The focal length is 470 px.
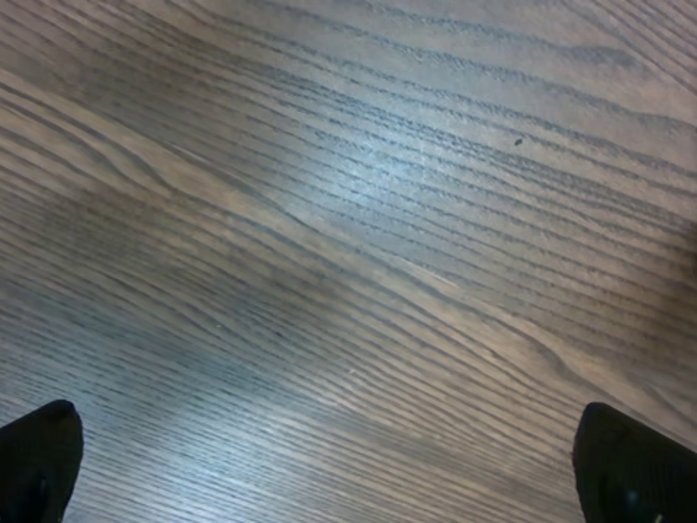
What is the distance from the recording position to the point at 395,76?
186mm

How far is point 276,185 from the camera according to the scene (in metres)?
0.186

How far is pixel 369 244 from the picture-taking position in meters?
0.199

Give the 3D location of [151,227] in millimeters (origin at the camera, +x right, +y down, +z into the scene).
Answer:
(-77, -13, 180)

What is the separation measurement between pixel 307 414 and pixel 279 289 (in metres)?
0.060

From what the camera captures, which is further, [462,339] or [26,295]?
[462,339]

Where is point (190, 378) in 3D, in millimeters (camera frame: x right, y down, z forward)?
(-67, 50, 197)

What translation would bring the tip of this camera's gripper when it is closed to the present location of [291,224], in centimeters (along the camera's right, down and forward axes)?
(-1.7, -4.9, 9.6)

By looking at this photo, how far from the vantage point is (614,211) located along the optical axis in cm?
21.7

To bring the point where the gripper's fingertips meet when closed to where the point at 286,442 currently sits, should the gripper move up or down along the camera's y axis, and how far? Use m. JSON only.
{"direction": "down", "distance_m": 0.048}

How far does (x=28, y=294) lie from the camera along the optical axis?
0.580ft

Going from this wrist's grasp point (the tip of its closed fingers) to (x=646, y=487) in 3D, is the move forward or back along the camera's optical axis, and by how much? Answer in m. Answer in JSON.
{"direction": "back", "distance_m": 0.022}

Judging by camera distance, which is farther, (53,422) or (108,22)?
(108,22)

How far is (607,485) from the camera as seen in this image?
0.268 feet

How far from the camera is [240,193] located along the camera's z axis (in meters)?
0.184

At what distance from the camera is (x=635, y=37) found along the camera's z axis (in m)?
0.201

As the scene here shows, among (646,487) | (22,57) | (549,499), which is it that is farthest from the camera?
(549,499)

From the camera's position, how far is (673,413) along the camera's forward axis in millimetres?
249

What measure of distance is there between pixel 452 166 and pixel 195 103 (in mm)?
105

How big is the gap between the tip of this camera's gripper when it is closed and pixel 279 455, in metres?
0.131

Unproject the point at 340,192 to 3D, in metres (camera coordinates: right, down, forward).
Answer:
(-0.004, -0.028, 0.192)

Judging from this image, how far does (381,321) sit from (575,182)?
0.104 m

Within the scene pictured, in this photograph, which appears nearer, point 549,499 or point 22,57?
point 22,57

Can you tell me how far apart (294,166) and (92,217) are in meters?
0.080

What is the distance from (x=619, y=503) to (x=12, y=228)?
0.202 metres

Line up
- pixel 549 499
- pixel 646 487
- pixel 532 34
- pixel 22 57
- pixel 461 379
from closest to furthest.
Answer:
pixel 646 487 < pixel 22 57 < pixel 532 34 < pixel 461 379 < pixel 549 499
